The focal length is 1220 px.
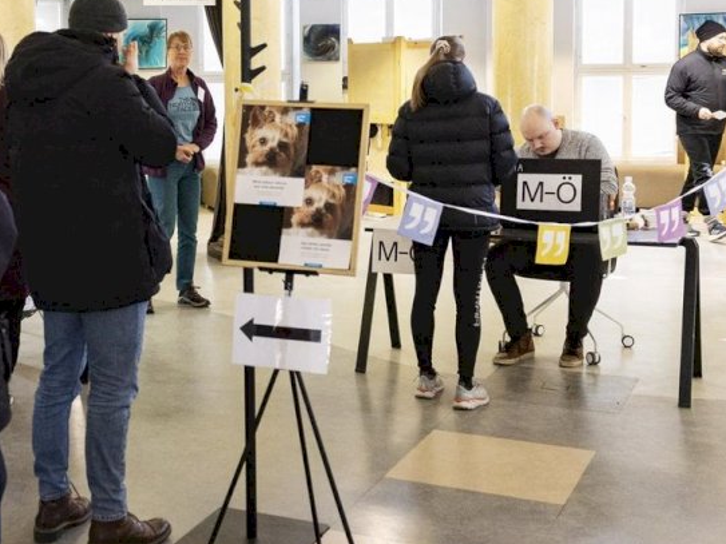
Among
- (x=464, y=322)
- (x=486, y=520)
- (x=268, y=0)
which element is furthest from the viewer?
(x=268, y=0)

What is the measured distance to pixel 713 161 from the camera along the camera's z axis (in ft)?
35.3

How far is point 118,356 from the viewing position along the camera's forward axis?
3.62 metres

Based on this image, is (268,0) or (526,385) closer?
(526,385)

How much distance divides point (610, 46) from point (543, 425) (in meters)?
11.3

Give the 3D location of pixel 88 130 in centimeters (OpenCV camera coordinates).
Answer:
(-78, -40, 345)

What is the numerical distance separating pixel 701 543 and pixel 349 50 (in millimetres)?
9961

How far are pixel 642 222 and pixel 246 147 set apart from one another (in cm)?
292

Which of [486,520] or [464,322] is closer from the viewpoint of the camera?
[486,520]

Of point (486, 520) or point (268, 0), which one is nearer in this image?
point (486, 520)

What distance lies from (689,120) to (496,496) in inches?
274

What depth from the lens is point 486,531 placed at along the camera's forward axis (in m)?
4.02

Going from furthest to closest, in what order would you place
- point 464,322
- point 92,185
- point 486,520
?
1. point 464,322
2. point 486,520
3. point 92,185

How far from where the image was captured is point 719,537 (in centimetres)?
395

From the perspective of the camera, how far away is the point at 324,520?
409 cm

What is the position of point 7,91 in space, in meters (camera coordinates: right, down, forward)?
(-1.04, -0.53, 3.54)

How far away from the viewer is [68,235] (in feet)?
11.5

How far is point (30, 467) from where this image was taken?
4.66 metres

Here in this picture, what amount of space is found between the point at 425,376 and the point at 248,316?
2227 millimetres

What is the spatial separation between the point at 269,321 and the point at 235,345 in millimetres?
127

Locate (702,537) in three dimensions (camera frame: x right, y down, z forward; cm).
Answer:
(110, 86, 395)

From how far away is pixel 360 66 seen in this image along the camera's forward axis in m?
13.2

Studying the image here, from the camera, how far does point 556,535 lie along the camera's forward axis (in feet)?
13.1
